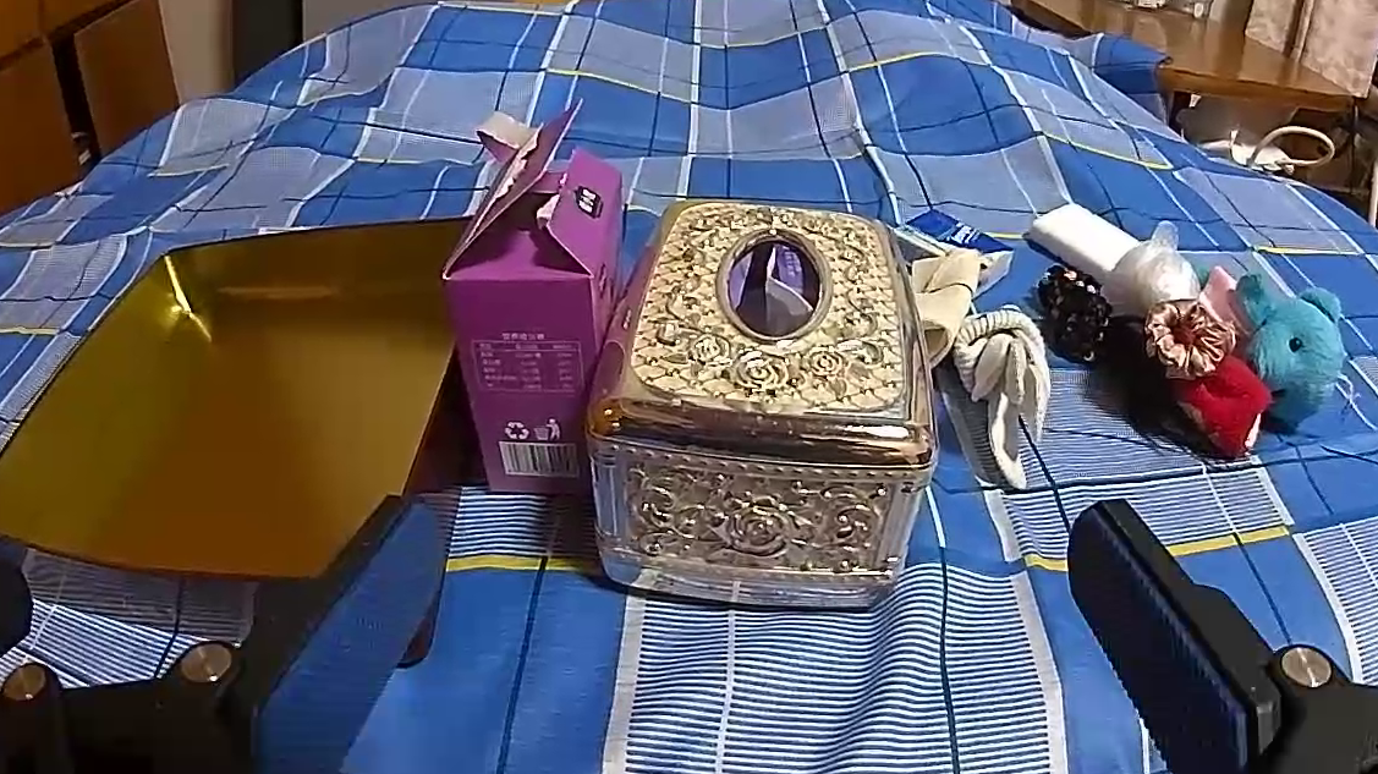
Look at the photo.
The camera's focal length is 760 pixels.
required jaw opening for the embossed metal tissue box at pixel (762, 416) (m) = 0.115
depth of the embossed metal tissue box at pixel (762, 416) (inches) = 9.4
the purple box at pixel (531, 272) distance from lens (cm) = 27.2
